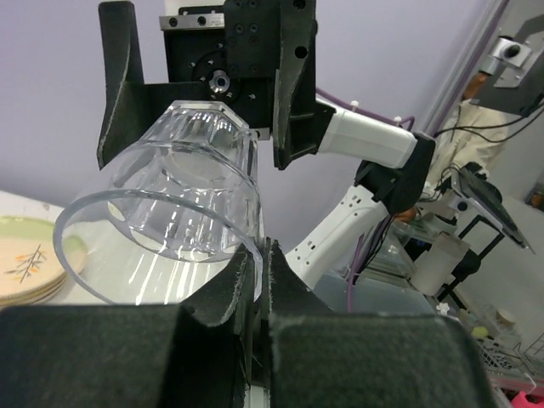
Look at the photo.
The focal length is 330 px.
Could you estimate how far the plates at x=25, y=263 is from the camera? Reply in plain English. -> Its depth is about 51.9 cm.
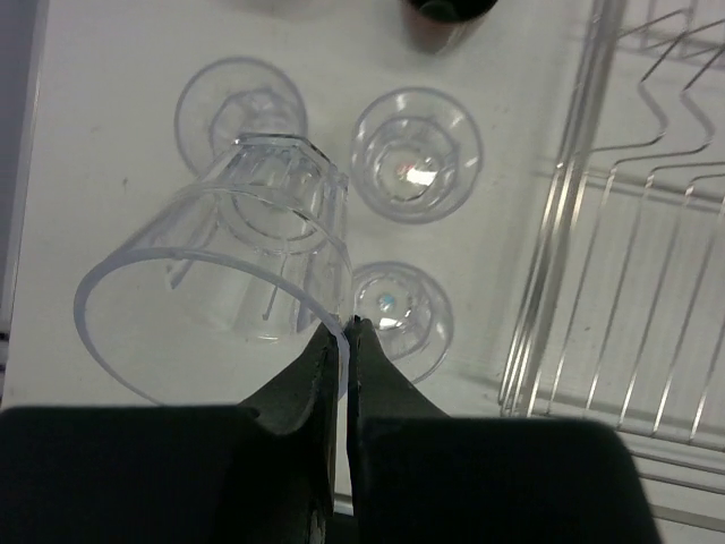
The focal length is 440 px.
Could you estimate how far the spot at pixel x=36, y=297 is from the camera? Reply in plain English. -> Its depth is about 37.4 cm.
